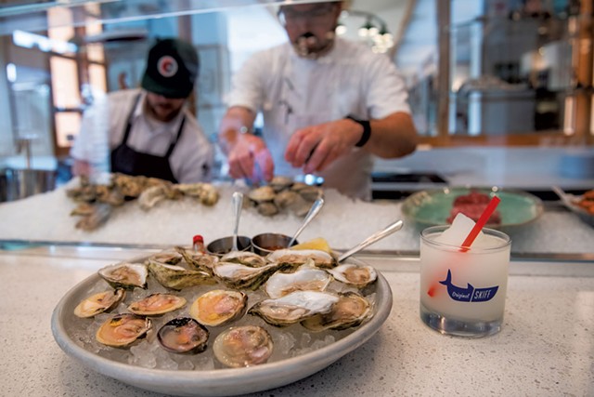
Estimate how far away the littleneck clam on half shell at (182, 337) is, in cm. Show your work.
Endpoints: (156, 335), (209, 335)
Real size ≈ 5.1 cm
Size in pixels = 209 - 156 = 53 px
Focal length ≈ 430 px
Distance from the camera = focal length * real size / size in pixels = 430 * 5.1 / 53 = 41.4 cm
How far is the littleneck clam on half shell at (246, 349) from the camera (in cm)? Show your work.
Endpoints: (212, 346), (273, 346)
Real size ≈ 5.7 cm
Size in pixels = 273 - 212 = 61 px
Distance from the camera = focal length * real size / size in pixels = 430 * 5.7 / 61 = 40.2 cm
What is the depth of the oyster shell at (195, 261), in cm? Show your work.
Endpoints: (176, 248), (217, 262)
Real size ≈ 5.8 cm
Size in pixels = sqrt((217 - 176)^2 + (262 - 248)^2) = 43 px
Distance from the camera = focal length * real size / size in pixels = 430 * 5.8 / 43 = 58.0 cm
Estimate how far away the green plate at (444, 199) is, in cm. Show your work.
Endpoints: (401, 209), (542, 205)
Real size ≈ 32.7 cm
Size in pixels = sqrt((542 - 401)^2 + (209 - 205)^2) = 141 px
Distance from the camera = focal length * real size / size in pixels = 430 * 32.7 / 141 = 99.7 cm
